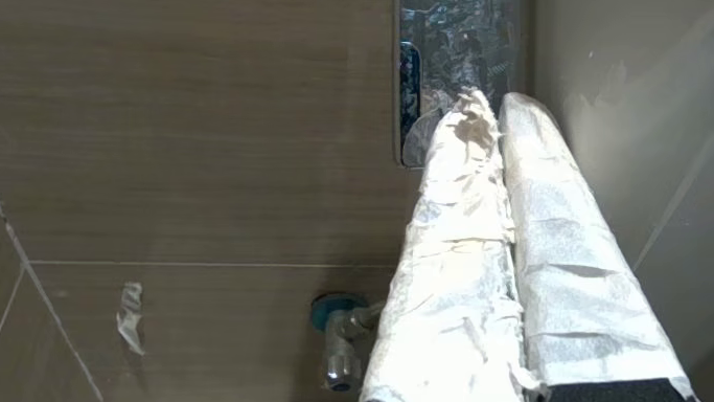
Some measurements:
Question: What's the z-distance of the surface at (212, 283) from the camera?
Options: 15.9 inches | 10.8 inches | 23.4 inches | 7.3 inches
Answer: 23.4 inches

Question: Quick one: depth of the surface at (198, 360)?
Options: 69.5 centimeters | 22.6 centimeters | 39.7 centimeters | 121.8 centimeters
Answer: 69.5 centimeters

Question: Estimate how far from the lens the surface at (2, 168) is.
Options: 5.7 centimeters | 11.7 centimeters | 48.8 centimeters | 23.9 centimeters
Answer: 48.8 centimeters

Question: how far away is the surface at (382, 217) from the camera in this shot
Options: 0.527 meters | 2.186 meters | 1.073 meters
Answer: 0.527 meters

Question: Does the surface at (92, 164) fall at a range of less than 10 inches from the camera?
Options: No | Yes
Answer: No

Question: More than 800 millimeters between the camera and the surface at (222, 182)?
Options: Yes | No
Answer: No

